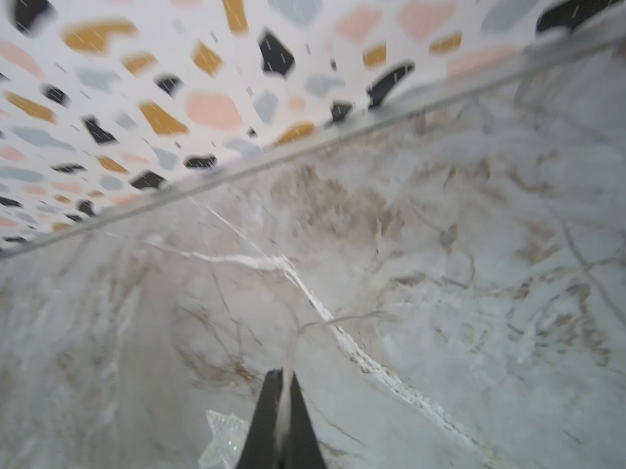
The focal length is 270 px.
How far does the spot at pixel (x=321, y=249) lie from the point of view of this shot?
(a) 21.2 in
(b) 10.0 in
(b)
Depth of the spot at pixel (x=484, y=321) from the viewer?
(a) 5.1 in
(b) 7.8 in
(b)
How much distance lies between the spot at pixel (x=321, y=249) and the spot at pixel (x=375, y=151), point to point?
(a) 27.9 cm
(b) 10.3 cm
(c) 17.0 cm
(b)
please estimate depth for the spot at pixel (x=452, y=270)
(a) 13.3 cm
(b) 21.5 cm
(b)
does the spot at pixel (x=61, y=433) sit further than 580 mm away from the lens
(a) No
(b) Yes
(a)
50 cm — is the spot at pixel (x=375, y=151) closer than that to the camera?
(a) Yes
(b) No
(a)
